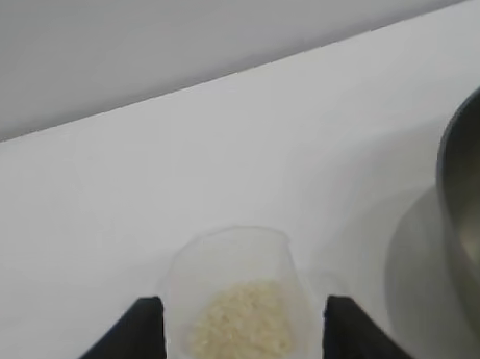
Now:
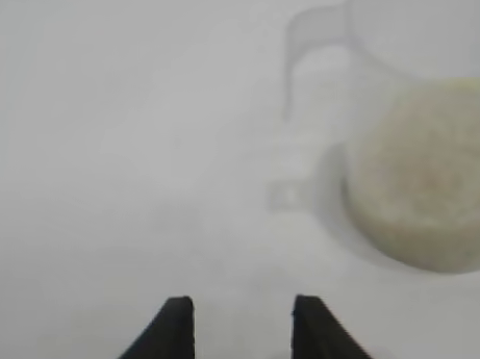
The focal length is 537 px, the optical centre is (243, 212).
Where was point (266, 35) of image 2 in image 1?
[131, 217]
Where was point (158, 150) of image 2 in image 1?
[59, 353]
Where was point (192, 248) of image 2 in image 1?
out of view
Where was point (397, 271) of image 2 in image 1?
out of view
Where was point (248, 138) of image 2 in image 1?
hidden
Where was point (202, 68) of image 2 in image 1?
[83, 260]
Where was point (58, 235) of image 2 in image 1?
out of view
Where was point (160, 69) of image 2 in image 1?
[48, 267]
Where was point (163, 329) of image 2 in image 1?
on the gripper
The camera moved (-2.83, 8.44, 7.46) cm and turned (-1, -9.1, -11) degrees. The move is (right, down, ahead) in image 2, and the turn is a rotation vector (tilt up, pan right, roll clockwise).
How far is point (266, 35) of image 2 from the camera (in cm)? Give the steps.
Match in image 1: (131, 217)
Lens distortion: small
Without the rotation = (131, 217) rotated by (1, 9.1, 11) degrees = (219, 195)
Shift in y = 195 - 35 = 160 px
Pixels from centre = 195 - 212 = -17 px
Depth = (focal length * move down - pixels from centre * move ahead) / shift = (537 * 8.44 - (-17) * 7.46) / 160 = (4532.28 - (-126.82)) / 160 = 4659.1 / 160 = 29.1 cm
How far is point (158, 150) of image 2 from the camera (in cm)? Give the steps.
Match in image 1: (59, 353)
Lens distortion: small
Without the rotation = (59, 353) rotated by (1, 9.1, 11) degrees = (129, 309)
Shift in y = 309 - 150 = 159 px
Pixels from centre = 309 - 212 = 97 px
Depth = (focal length * move down - pixels from centre * move ahead) / shift = (537 * 8.44 - 97 * 7.46) / 159 = (4532.28 - 723.62) / 159 = 3808.66 / 159 = 24.0 cm
